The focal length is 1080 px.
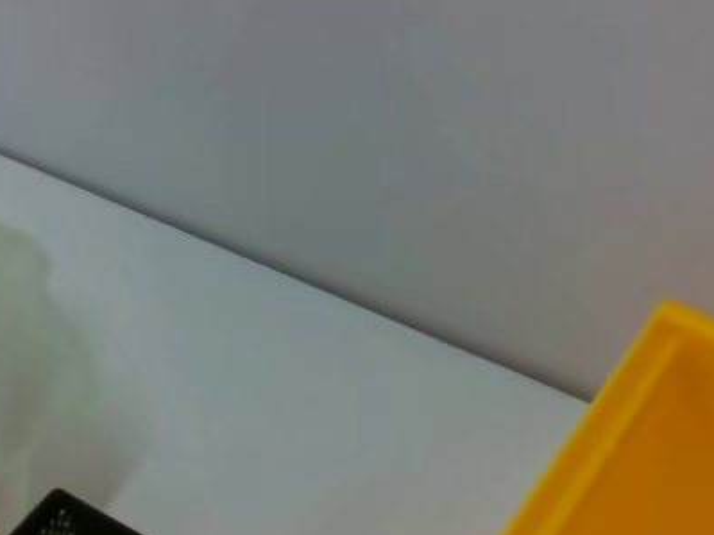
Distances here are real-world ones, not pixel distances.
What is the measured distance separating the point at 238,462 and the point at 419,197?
0.12m

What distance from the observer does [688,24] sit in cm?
32.0

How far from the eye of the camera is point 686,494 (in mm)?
344

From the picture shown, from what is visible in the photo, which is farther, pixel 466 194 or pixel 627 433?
pixel 466 194

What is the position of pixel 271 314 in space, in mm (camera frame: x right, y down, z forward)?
(-38, 20, 474)

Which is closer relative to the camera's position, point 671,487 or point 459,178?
point 671,487

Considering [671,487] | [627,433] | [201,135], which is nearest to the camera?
[627,433]

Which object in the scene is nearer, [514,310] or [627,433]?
[627,433]

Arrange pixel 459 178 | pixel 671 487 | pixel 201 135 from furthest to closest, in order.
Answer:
1. pixel 201 135
2. pixel 459 178
3. pixel 671 487

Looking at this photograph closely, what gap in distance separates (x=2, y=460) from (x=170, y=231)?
0.14 metres

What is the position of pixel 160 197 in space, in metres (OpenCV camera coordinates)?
(-0.092, -0.033, 0.514)

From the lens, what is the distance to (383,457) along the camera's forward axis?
0.42 meters

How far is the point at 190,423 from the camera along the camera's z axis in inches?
16.97

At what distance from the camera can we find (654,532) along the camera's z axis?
0.36 metres

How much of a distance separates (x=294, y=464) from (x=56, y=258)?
0.16m

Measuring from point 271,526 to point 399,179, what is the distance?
0.14 metres

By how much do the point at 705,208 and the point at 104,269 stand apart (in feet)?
0.89

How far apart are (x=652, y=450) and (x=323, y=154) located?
0.596ft

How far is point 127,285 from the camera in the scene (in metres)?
0.49

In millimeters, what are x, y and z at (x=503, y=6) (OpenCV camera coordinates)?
(47, -84, 350)

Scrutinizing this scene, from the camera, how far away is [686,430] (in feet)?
1.07

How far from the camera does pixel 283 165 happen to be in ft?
1.49

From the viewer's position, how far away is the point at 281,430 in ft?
1.40
